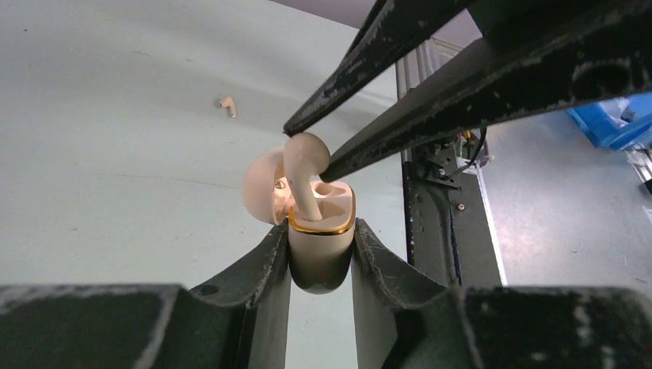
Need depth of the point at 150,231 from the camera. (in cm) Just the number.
33.7

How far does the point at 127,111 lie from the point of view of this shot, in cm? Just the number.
41.0

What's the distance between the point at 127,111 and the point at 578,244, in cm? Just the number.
64.2

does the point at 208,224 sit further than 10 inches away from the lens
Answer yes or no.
Yes

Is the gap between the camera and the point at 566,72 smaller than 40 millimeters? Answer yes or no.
No

